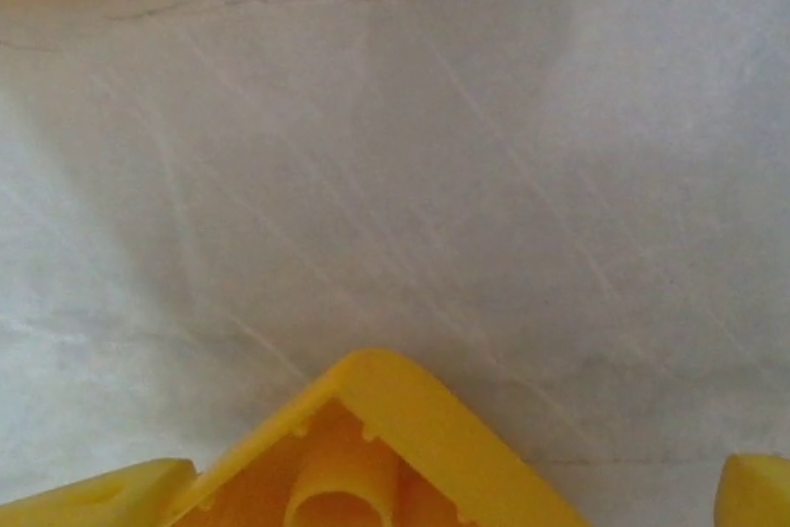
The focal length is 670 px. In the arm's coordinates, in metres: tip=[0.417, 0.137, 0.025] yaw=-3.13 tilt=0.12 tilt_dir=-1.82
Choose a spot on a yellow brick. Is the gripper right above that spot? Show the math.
Yellow brick: pixel (405, 510)
Where the gripper would land: (458, 492)
Error right in the picture ≈ -0.007 m
Error up in the picture ≈ 0.005 m (measured in the arm's xy plane; from this camera angle, the point appears below the landing spot)
Picture right, in the arm's axes = (cos(yaw), sin(yaw)) = (cos(-3.13), sin(-3.13)) = (-1.000, -0.012)
Picture up, in the arm's axes = (-sin(yaw), cos(yaw)) = (0.012, -1.000)
Move = error right × picture right + error up × picture up = -0.007 × (-1.000, -0.012) + 0.005 × (0.012, -1.000) = (0.007, -0.005) m
Goal = tip + move = (0.417, 0.137) + (0.007, -0.005) = (0.424, 0.132) m
Distance to move = √(0.007² + (-0.005)²) = 0.009 m
Lined up (within 0.02 m)? 0.009 < 0.02, so yes
